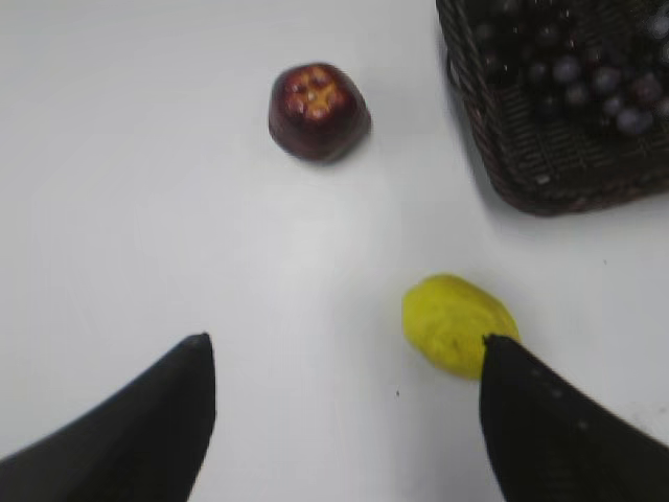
Operator: Give the depth of pixel (47, 192) relative to the camera. A rough figure will do.
Robot: 41 centimetres
Operator: In this image, is pixel (263, 169) over 20 centimetres away from the camera? (yes/no)
Robot: yes
Operator: What's the z-distance of pixel (213, 266) from the camera? A rough figure will do.
Robot: 39 centimetres
Operator: I want to know how far pixel (613, 150) is from the camera. A rough figure will do.
Robot: 38 centimetres
